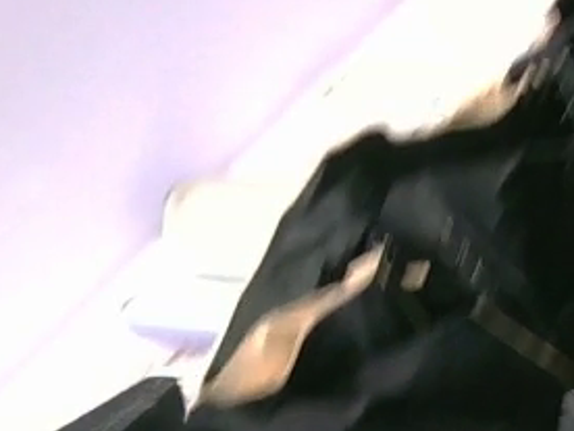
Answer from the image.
<question>How much distance separates the camera from the surface at <421, 169>? Report lengths in m. Tell me briefly.</question>
<answer>Approximately 0.307 metres.</answer>
<question>Say the depth of the surface at <30, 48>. Report lengths in m. Tell me briefly.</question>
<answer>Estimated at 0.563 metres.</answer>
<question>How far from the camera would you say the surface at <277, 417> is? Report lengths in m. Tell me briefly.</question>
<answer>About 0.287 metres from the camera.</answer>
<question>Depth reading at the surface at <431, 48>? Report lengths in m. Answer in a sentence.</question>
<answer>The depth is 0.737 metres.</answer>
<question>How far does the surface at <132, 327> lie from the point of view of this shot? Report lengths in m. Answer in a sentence.</question>
<answer>The camera is 0.601 metres from the surface at <132, 327>.</answer>
<question>Compare the surface at <152, 71> with the surface at <481, 344>: which one is closer to the camera? Tell me briefly.</question>
<answer>The surface at <481, 344>, I think.</answer>
